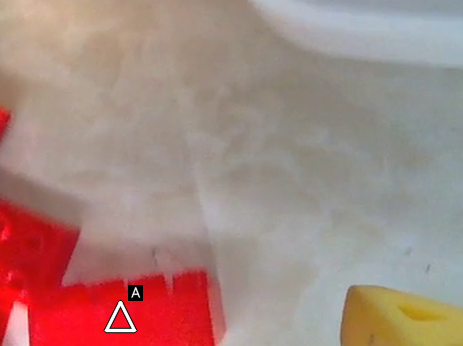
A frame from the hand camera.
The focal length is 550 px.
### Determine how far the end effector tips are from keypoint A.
Approx. 0.094 m.

